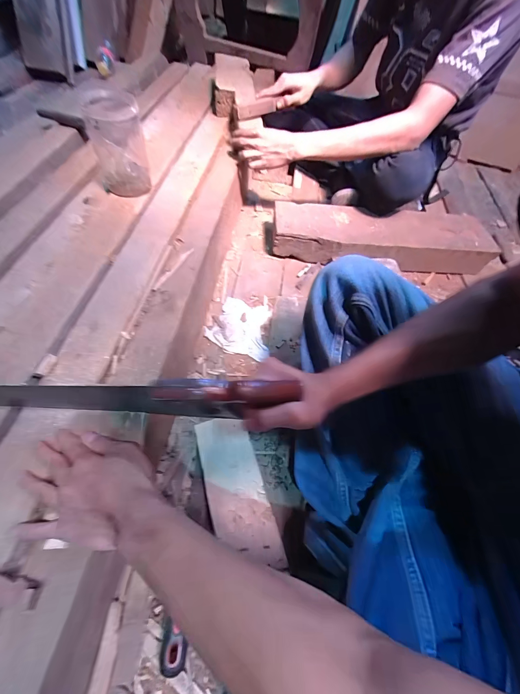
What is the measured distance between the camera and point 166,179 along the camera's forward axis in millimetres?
658

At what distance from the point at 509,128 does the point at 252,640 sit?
1650mm

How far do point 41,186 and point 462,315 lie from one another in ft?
2.79

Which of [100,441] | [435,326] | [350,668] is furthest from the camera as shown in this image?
[100,441]

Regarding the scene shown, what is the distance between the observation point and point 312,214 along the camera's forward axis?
0.70 meters

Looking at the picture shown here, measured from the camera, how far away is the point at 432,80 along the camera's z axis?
586 millimetres

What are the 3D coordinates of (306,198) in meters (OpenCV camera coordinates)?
(0.152, -0.487, 0.924)

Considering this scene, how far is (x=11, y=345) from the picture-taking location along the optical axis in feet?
1.34

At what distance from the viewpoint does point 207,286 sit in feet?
1.90

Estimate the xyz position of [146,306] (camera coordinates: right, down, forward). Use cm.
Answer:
(-18.7, -6.7, 46.4)

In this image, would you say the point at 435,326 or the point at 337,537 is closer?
the point at 435,326

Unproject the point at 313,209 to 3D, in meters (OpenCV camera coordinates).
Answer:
(0.135, -0.349, 0.714)

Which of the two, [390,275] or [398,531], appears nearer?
[398,531]

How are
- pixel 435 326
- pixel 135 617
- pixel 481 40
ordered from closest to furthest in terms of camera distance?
pixel 435 326 → pixel 135 617 → pixel 481 40

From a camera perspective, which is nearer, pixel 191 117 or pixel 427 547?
pixel 427 547

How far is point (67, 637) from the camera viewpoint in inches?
10.44

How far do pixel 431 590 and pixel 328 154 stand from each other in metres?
0.79

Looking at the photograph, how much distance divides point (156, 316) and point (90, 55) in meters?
1.74

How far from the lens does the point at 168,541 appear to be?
0.23 meters

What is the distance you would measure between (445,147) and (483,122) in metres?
0.40

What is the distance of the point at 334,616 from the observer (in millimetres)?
172

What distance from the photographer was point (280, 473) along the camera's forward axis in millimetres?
460

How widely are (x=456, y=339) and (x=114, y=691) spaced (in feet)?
1.76
